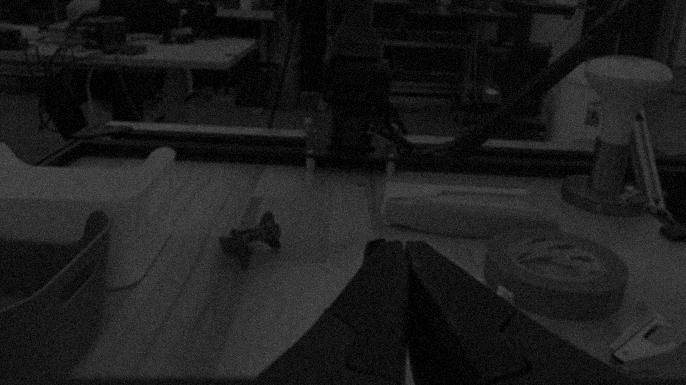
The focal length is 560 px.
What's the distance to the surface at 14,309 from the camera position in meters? 0.289 m
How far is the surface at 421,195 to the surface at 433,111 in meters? 3.628 m
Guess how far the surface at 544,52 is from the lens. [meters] 3.609 m
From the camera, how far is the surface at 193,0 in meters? 2.445 m
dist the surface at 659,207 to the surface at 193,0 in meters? 2.245 m
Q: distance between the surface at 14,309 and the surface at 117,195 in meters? 0.147 m
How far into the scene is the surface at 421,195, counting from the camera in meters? 0.595 m
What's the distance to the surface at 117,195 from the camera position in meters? 0.423 m
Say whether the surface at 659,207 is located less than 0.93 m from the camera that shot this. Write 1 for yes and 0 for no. 1
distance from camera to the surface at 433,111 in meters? 4.125 m
